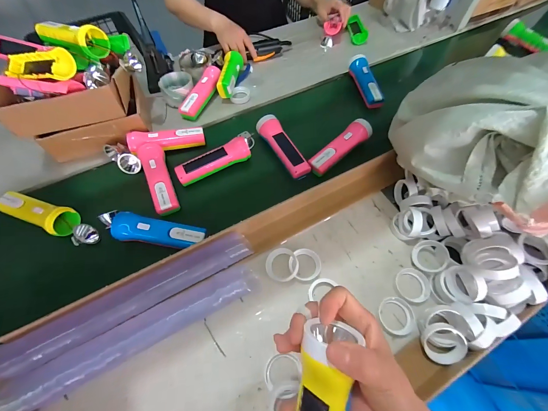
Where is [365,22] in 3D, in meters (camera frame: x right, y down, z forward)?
(0.329, -0.655, 0.906)

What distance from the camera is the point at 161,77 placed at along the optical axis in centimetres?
64.4

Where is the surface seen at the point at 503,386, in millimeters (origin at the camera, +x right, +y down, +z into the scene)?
(763, 600, 840)

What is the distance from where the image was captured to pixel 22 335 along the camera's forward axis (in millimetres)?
341

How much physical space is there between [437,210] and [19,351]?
2.144 ft

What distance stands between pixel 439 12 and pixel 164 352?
3.965ft

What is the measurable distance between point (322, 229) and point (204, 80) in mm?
489

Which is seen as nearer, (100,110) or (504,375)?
(100,110)

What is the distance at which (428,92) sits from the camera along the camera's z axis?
1.258ft

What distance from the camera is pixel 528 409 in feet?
2.63

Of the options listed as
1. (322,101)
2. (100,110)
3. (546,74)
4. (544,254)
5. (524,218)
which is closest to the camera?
(524,218)

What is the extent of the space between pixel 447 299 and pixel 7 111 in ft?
2.66

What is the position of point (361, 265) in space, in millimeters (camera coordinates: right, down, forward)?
(152, 105, 442)

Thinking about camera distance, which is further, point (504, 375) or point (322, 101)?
point (504, 375)

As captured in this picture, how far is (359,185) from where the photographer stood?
50.3 cm

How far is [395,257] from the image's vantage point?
451mm

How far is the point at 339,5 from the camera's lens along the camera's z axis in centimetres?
83.0

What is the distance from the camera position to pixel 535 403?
2.509 ft

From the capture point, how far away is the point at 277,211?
45.4cm

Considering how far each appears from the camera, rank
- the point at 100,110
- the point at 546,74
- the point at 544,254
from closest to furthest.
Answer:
the point at 546,74
the point at 544,254
the point at 100,110

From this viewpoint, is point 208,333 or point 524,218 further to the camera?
point 208,333

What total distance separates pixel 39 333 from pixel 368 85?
80.4 centimetres

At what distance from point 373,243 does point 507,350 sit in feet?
2.36
